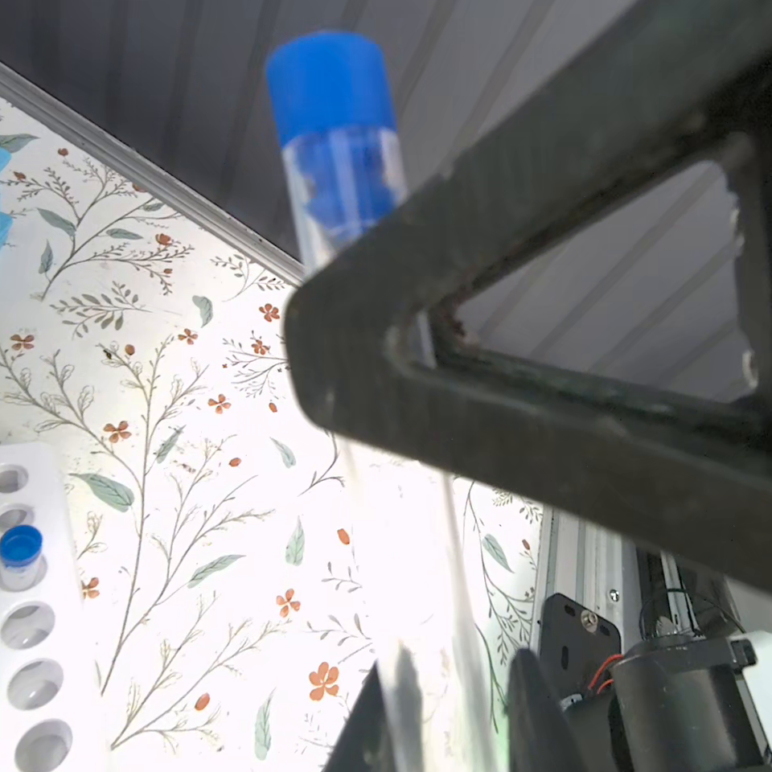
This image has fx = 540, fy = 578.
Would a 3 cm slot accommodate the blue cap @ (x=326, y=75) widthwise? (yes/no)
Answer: yes
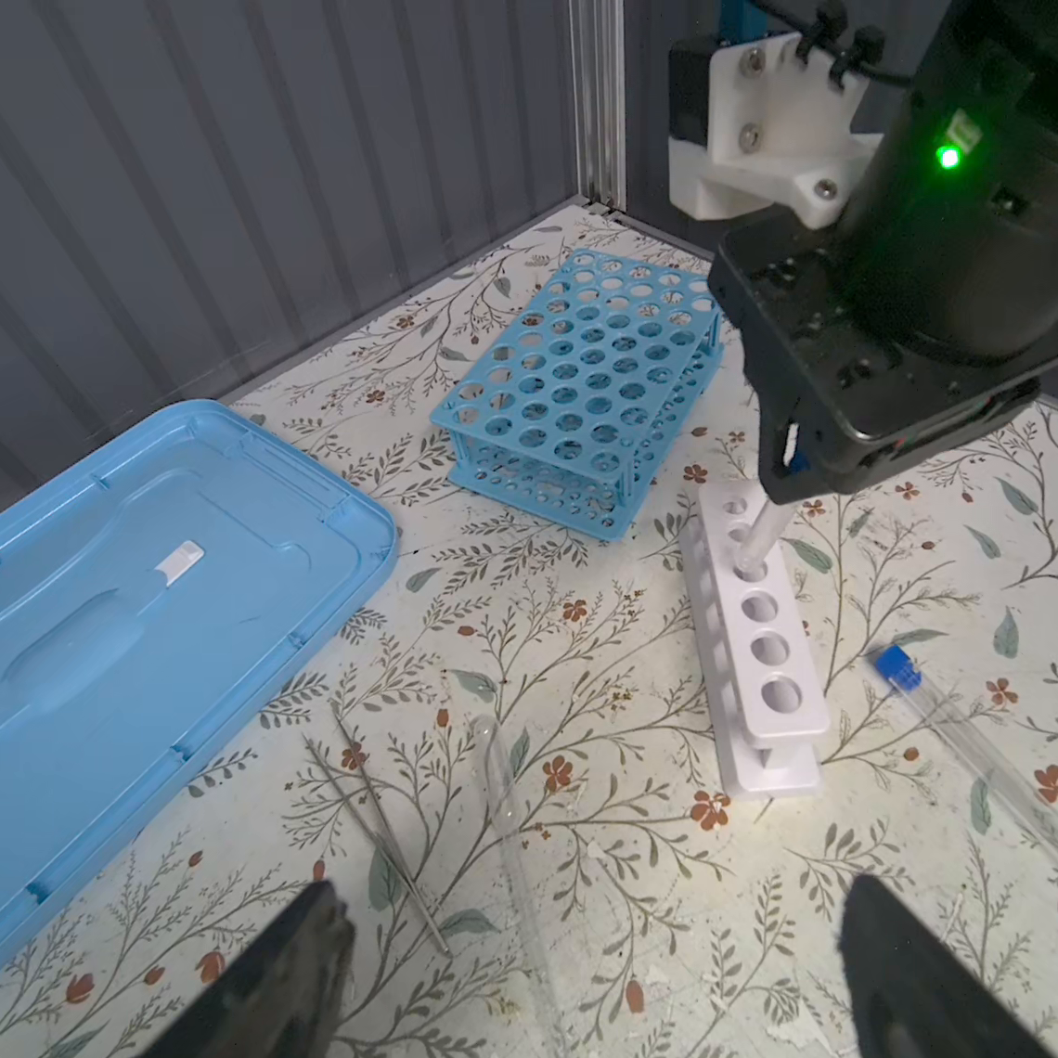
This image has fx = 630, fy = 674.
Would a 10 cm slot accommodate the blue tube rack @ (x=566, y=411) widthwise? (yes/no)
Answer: no
